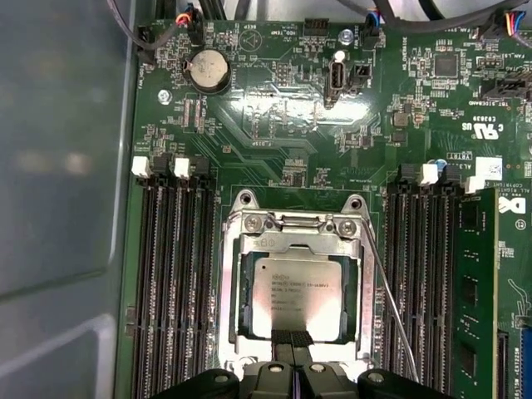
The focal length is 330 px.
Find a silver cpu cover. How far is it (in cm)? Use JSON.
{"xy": [298, 268], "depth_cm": 15.9}
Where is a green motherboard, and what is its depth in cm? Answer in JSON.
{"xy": [267, 133], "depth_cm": 17.1}
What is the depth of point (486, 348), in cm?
13.2
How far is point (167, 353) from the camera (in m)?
0.17
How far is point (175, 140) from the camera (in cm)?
17.3
